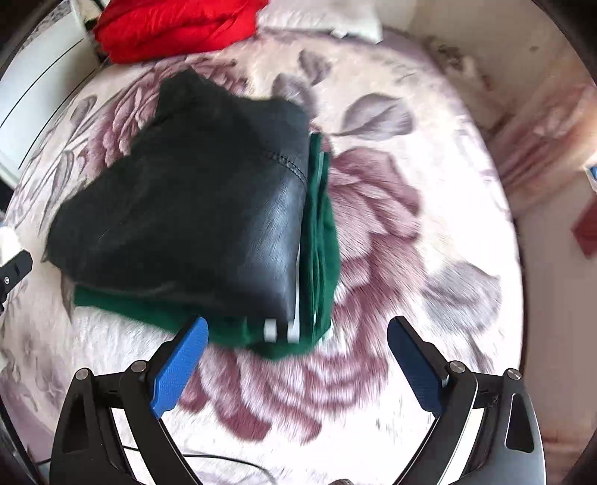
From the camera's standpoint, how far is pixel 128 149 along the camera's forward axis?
1.109ft

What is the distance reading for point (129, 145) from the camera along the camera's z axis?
1.120 ft

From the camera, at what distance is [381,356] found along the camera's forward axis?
11.33 inches

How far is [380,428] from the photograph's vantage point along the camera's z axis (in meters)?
0.246

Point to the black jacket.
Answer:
(194,208)

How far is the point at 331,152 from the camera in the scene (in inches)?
15.81

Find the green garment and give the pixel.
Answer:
(320, 238)

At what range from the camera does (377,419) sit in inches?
9.96
